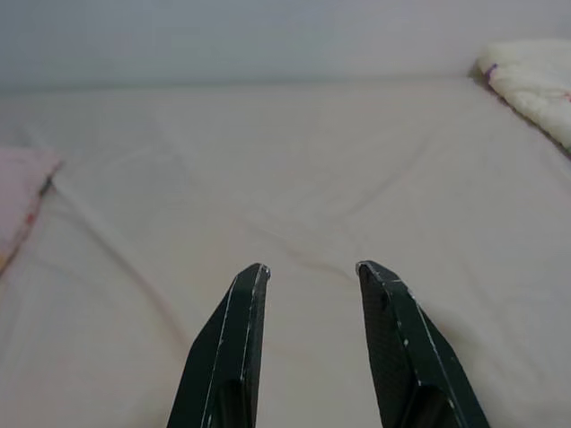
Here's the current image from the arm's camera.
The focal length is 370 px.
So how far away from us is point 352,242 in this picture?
It's about 481 millimeters away.
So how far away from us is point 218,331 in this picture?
It's about 78 millimeters away.
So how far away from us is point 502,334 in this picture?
It's about 393 millimeters away.
